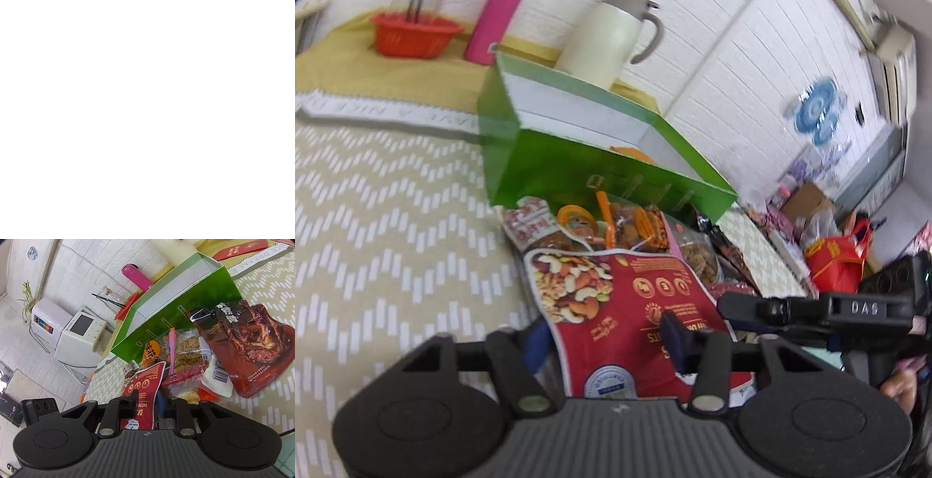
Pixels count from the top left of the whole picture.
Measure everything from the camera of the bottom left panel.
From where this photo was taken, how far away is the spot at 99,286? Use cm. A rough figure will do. 69 cm
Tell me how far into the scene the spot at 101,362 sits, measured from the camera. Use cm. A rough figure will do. 62 cm
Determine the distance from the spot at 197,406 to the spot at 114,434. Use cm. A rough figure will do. 6 cm
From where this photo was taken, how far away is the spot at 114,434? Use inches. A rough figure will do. 2 in
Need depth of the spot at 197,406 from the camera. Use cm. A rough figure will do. 9 cm
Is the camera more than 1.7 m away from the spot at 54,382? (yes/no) no
